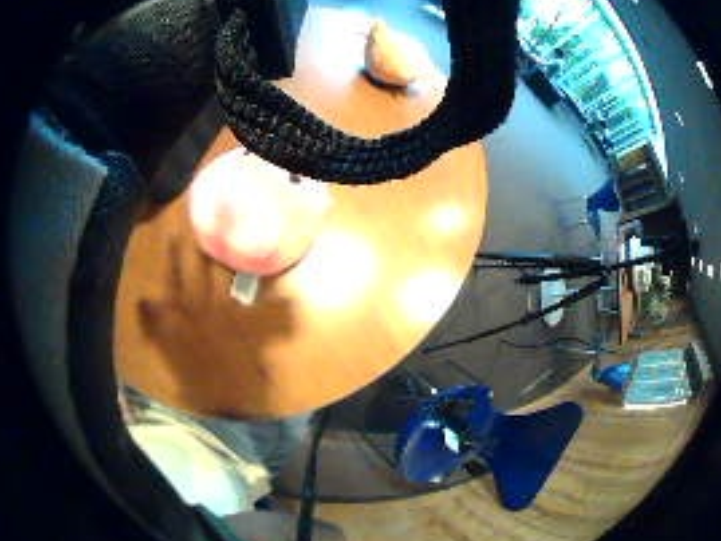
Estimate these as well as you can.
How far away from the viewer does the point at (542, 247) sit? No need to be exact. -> 145cm or so.
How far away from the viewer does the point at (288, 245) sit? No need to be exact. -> 18cm or so.
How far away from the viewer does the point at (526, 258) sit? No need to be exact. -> 55cm or so.
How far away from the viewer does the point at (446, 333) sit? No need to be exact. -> 111cm or so.
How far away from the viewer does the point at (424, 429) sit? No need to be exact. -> 57cm or so.
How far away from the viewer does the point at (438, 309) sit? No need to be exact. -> 28cm or so.
